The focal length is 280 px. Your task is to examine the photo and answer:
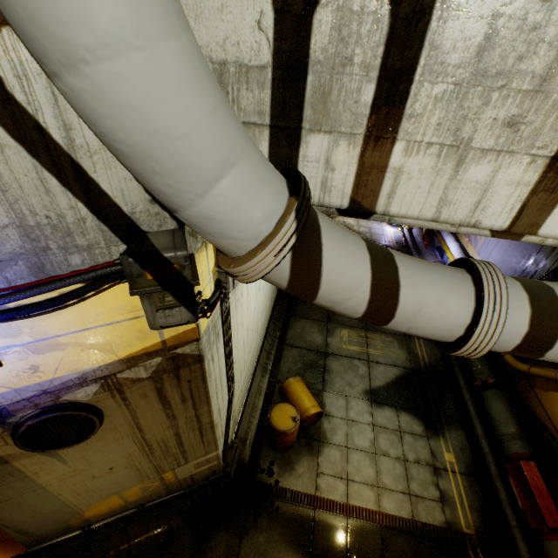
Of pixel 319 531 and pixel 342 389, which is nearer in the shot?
pixel 319 531

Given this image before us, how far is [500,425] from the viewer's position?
24.9 ft

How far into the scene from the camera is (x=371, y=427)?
795 centimetres

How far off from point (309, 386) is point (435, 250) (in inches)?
412

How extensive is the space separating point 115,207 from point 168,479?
211 inches

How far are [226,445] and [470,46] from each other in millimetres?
6712

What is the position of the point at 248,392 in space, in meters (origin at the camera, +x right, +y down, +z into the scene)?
(-0.84, 3.09, 7.57)

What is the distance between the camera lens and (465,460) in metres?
7.43

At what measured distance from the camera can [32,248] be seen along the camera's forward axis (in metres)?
2.07

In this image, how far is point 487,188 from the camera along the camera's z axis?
172 cm

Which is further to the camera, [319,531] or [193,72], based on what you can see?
[319,531]

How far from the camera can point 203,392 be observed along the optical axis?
4.05 m

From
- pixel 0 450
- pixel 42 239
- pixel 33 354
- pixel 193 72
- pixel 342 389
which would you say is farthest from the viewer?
pixel 342 389

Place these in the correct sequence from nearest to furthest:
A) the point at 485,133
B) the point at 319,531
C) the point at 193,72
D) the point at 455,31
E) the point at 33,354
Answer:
the point at 193,72, the point at 455,31, the point at 485,133, the point at 33,354, the point at 319,531

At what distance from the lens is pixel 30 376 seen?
270 centimetres

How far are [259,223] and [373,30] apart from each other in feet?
3.78

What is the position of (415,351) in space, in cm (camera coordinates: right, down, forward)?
(499, 266, 1020)

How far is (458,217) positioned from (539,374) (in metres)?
8.18

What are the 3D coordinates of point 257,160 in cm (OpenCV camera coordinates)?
(-9, -50, 118)

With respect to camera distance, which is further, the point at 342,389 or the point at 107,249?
the point at 342,389

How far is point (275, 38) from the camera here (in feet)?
4.86

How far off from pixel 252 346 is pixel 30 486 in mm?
4518

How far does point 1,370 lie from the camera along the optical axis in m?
2.54
